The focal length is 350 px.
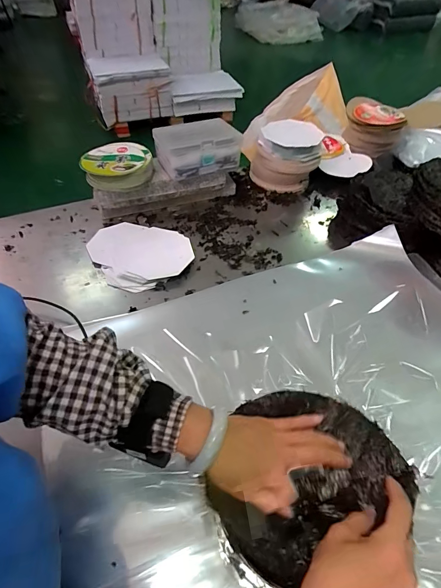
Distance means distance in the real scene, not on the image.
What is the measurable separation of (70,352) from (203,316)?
30.1 centimetres

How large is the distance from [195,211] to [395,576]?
2.407ft

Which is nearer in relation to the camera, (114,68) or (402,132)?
(402,132)

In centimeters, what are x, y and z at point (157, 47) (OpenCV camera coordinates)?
(-42.3, -164.7, 233.7)

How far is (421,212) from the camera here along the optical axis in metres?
0.691

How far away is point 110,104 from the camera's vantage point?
220.8 centimetres

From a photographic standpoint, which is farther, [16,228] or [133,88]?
[133,88]

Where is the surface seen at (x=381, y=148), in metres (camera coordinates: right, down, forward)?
(0.446, -0.405, 0.972)

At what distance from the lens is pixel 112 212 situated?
0.792m

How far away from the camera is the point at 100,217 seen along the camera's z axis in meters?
0.798

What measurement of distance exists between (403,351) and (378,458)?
11.71 inches

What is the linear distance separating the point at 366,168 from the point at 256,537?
84.3 cm

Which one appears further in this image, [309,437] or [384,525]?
[309,437]

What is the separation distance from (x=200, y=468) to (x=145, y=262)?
0.441 meters

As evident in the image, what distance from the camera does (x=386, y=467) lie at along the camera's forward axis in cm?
37.4

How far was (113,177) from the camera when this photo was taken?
72.9 centimetres

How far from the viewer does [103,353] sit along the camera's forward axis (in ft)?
1.126

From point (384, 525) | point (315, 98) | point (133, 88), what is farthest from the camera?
point (133, 88)

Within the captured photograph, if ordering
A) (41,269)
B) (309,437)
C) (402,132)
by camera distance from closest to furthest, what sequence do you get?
(309,437)
(41,269)
(402,132)

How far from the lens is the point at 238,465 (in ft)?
1.149

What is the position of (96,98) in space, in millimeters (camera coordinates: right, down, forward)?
(-812, -1286, 2302)

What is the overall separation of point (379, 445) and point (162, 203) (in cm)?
65.7

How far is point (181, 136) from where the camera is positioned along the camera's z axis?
757 millimetres
